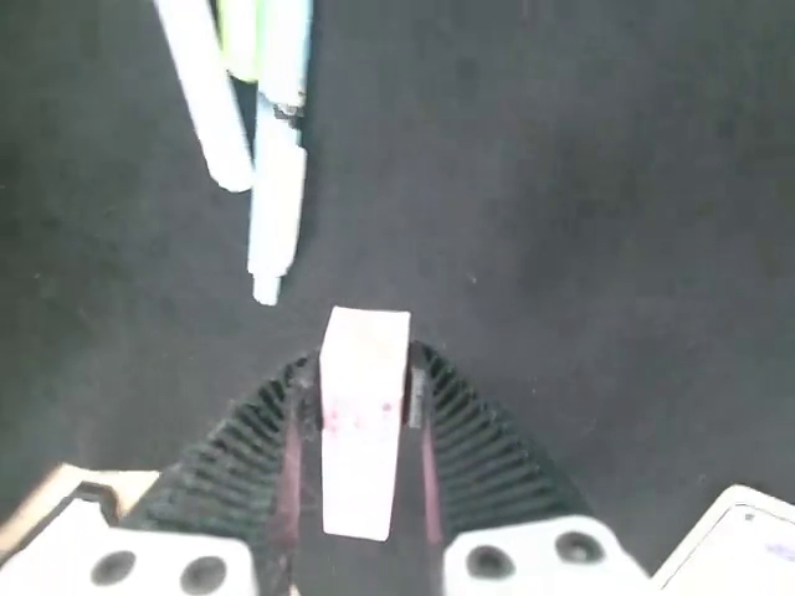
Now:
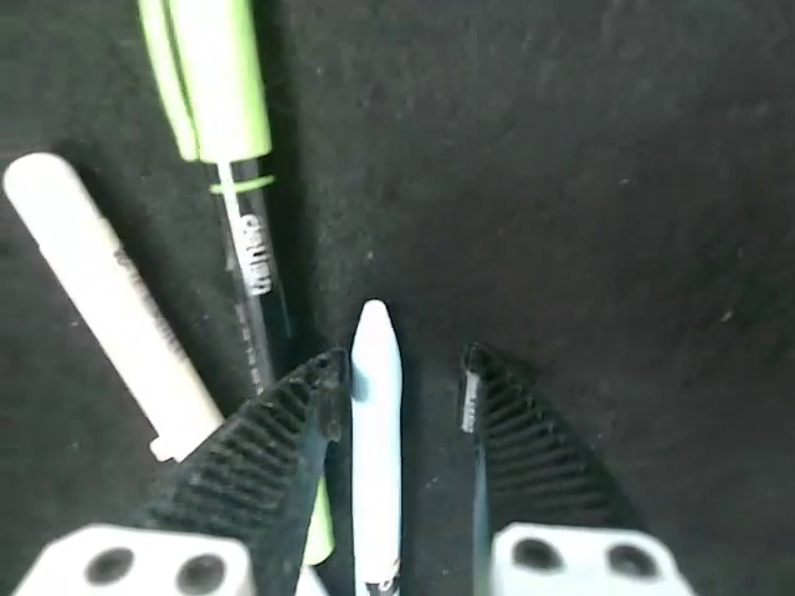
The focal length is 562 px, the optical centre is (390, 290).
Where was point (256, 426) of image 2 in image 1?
on the gripper
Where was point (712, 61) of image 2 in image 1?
out of view
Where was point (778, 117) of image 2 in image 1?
out of view
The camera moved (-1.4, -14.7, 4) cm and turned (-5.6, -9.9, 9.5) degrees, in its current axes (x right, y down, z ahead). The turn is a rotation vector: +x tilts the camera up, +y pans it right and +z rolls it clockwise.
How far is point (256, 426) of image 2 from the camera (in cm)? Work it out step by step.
Same point in image 1: it moves with the camera, so can't triangulate
Estimated depth ≈ 10.3 cm
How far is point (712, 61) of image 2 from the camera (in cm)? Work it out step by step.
Same point in image 1: out of view, so can't triangulate
Estimated depth ≈ 9.6 cm
